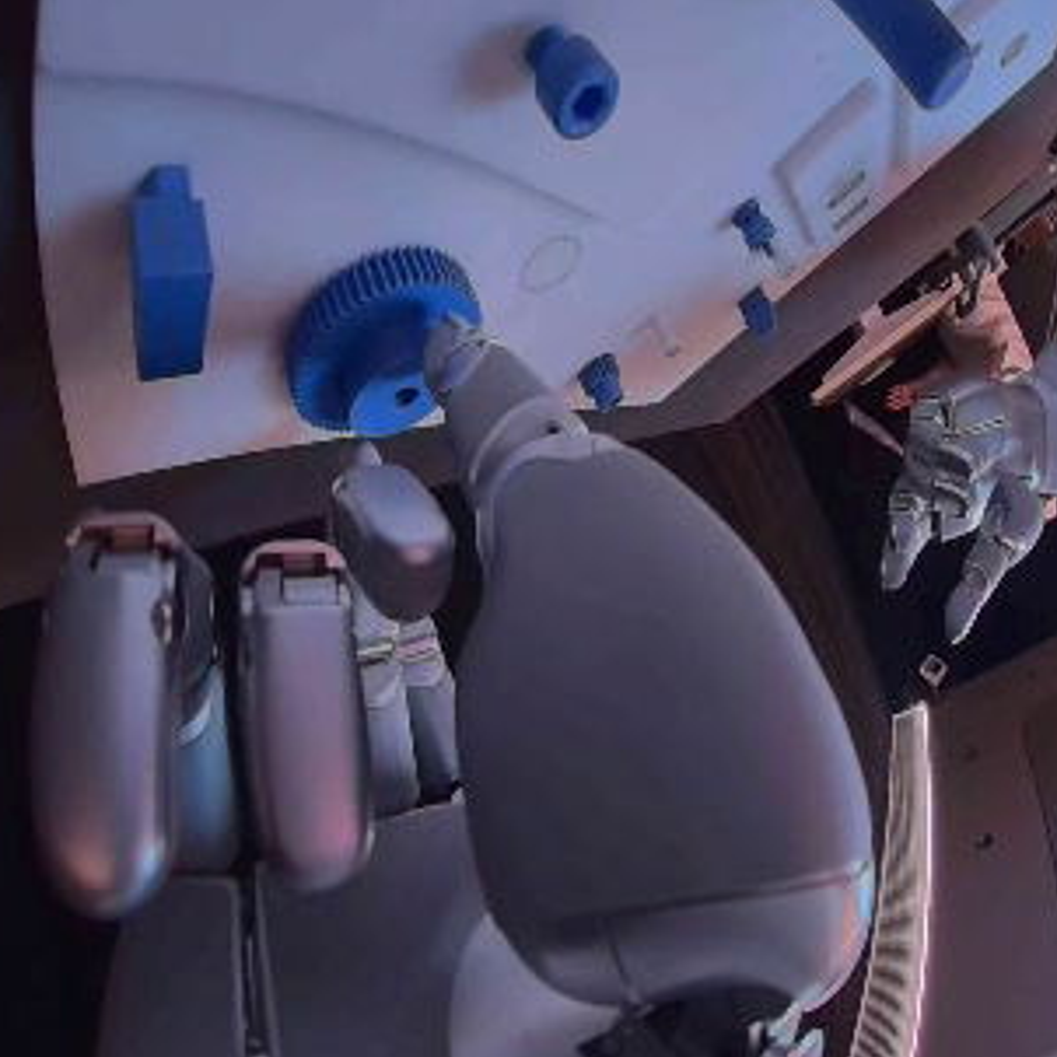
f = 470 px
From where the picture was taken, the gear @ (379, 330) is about 121 mm away.
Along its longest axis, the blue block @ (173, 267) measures 32 mm.
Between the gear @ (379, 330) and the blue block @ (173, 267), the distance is 66 mm.
